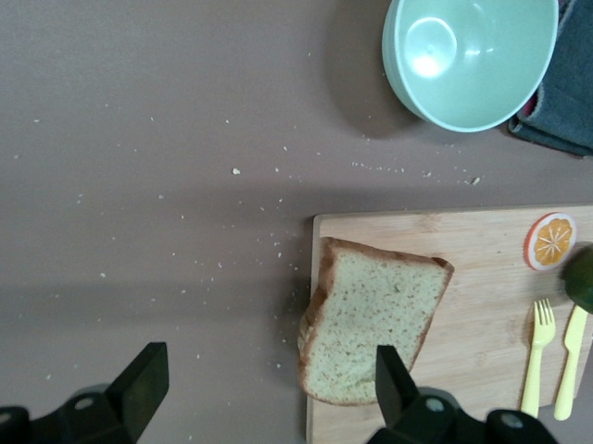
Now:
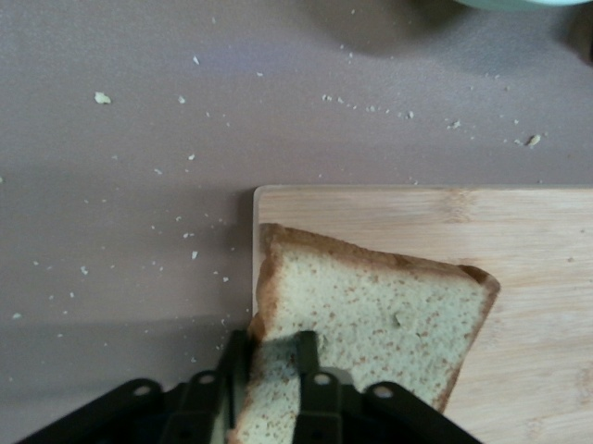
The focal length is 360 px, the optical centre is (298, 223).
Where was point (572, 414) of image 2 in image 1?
[504, 349]
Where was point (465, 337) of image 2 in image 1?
[435, 298]
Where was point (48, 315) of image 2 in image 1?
[199, 291]
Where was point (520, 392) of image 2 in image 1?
[471, 335]
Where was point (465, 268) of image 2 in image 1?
[434, 259]
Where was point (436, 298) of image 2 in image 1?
[418, 275]
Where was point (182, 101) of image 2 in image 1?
[277, 170]
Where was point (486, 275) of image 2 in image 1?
[446, 262]
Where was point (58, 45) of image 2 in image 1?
[215, 145]
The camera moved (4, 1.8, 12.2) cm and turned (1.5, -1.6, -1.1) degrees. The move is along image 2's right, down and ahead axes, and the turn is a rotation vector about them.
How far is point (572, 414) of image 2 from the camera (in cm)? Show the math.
Same point in image 1: (504, 349)
Lens distortion: small
Corrected for the turn = (504, 349) rotated by (-1.5, 1.6, 1.1) degrees = (517, 366)
Disparity in x = 517 - 572 = -55 px
Pixels from centre = 517 - 298 = 219 px
Depth = (focal length × move right - pixels from centre × move ahead) / disparity = (360 × 4 - 219 × 12.2) / (-55) = (1440 - 2671.8) / (-55) = -1231.8 / (-55) = 22.4 cm
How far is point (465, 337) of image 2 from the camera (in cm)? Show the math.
Same point in image 1: (435, 298)
Lens distortion: small
Corrected for the turn = (435, 298) rotated by (-1.5, 1.6, 1.1) degrees = (446, 312)
Disparity in y = 312 - 337 = -25 px
Pixels from centre = 312 - 223 = 89 px
Depth = (focal length × move down - pixels from centre × move ahead) / disparity = (360 × 1.8 - 89 × 12.2) / (-25) = (648 - 1085.8) / (-25) = -437.8 / (-25) = 17.5 cm
